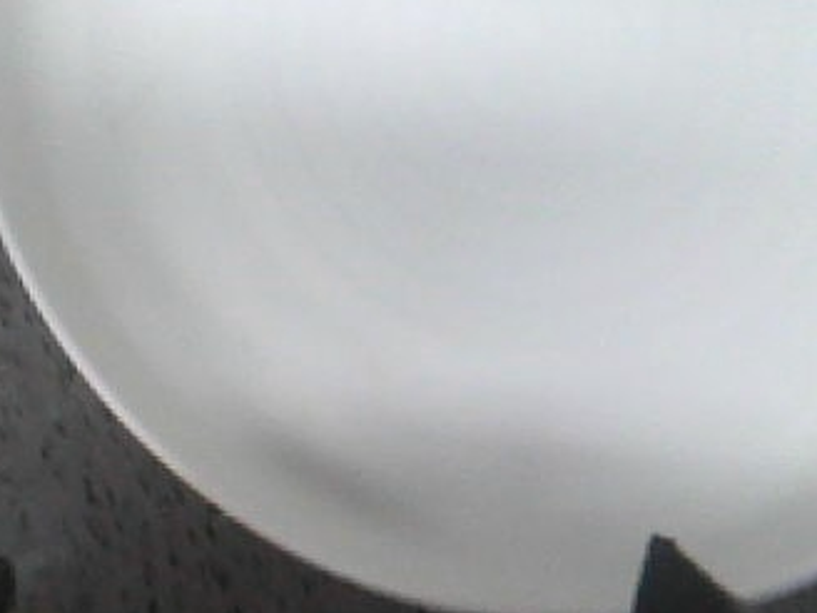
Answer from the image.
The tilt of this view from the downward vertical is 11 degrees.
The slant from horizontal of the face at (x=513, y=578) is 49 degrees.
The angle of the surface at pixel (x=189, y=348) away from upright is 56 degrees.
